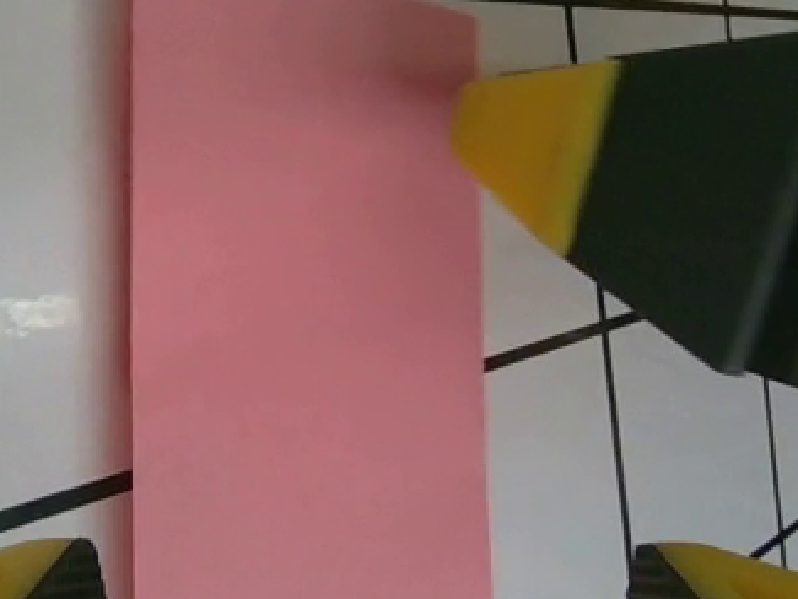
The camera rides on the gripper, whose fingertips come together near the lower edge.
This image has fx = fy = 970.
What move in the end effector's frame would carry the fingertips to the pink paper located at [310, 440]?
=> left 0.4 inches, then down 2.6 inches, then forward 4.2 inches
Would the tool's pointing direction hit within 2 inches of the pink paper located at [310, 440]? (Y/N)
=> N
